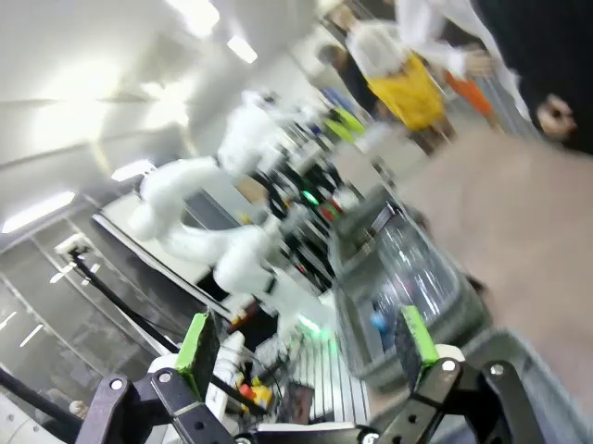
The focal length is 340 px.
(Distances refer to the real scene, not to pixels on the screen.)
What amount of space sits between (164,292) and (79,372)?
169.0 centimetres

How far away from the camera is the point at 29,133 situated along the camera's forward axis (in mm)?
2158

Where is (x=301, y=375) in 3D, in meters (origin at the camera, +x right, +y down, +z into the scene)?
(0.013, 0.434, 0.944)

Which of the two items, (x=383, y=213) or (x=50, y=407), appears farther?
(x=383, y=213)

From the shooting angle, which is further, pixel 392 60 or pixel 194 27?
pixel 194 27

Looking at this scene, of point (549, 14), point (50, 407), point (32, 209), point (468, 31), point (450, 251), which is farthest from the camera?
point (32, 209)

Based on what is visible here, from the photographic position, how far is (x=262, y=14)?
11.078 feet

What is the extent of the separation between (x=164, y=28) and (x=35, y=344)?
3065 millimetres

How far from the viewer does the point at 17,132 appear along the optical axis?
6.592 ft

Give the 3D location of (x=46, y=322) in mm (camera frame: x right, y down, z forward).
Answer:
(-2352, 868, 2464)

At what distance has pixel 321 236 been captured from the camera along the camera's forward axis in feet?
8.901

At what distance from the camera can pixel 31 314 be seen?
2366 millimetres

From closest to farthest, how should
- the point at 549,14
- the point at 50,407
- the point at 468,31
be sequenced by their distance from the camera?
the point at 50,407 → the point at 549,14 → the point at 468,31

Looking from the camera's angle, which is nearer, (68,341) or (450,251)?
(450,251)

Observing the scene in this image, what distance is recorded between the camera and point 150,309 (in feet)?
12.016

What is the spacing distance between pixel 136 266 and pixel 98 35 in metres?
2.827

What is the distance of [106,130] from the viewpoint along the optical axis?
3.180m

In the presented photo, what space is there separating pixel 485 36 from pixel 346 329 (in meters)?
0.875

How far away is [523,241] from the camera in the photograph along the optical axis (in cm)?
48.3

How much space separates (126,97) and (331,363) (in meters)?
3.292

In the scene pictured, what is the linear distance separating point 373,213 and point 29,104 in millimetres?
2673

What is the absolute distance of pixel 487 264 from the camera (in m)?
0.522

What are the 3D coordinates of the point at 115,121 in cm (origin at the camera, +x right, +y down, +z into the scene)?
(-199.0, -119.0, 318.8)
